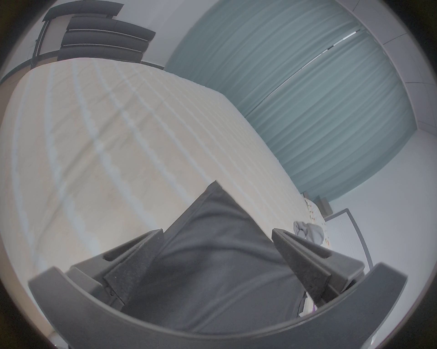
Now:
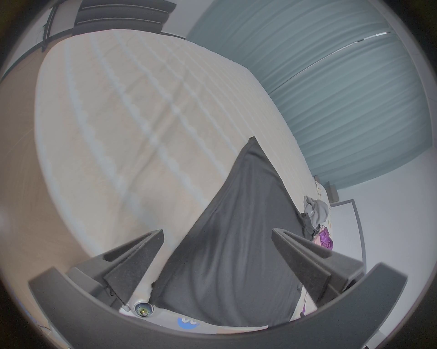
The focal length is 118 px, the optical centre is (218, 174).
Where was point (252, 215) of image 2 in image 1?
[208, 279]
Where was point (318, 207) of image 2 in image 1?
[312, 232]
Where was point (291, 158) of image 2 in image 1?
[274, 181]
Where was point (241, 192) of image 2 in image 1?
[187, 252]
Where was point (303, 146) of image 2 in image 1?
[287, 165]
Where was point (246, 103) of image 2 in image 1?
[211, 128]
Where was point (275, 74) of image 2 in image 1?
[251, 97]
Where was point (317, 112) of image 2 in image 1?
[296, 129]
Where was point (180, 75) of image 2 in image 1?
[122, 103]
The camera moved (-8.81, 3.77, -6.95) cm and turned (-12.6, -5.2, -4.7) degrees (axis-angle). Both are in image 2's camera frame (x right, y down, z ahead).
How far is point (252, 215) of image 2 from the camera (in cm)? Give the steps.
Match in image 1: (208, 279)
Lens distortion: too large to triangulate
Depth ≈ 24.9 cm
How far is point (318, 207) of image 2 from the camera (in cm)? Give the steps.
Match in image 1: (312, 232)
Lens distortion: too large to triangulate
Depth ≈ 51.9 cm
